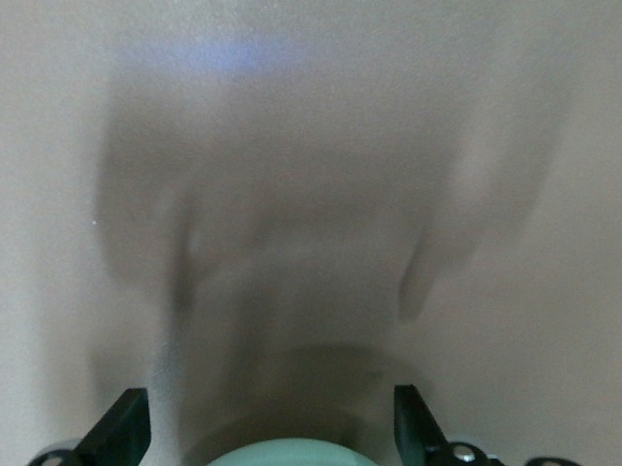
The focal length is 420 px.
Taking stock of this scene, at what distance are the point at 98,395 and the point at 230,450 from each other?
64mm

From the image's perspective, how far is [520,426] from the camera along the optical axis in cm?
20.5

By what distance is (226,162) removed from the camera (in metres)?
0.140

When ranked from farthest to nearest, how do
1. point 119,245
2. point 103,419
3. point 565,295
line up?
point 565,295
point 119,245
point 103,419

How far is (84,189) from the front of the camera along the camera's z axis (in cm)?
13.8

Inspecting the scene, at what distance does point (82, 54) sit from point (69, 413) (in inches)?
5.79

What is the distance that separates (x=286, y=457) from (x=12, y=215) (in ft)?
0.429

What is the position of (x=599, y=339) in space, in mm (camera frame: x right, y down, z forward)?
(131, 48, 188)

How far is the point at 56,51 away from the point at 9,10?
0.015 m

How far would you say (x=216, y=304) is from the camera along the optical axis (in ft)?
0.524

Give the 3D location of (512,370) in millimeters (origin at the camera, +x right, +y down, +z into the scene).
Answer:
(93, 64, 191)

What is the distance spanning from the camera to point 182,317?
161 millimetres

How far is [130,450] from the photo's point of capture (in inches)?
5.08

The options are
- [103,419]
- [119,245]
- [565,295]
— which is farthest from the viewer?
[565,295]

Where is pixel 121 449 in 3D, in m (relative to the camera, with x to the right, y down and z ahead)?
(-0.057, 0.066, 0.123)

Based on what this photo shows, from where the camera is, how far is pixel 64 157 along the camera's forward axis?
0.438 feet

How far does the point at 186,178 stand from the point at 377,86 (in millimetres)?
70

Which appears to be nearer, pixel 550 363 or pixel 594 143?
pixel 594 143

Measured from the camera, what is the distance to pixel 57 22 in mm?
119

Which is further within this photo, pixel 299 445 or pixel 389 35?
pixel 299 445

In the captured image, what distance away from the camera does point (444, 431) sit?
7.92 inches

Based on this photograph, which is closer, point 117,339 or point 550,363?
point 117,339

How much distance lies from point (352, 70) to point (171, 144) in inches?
2.49
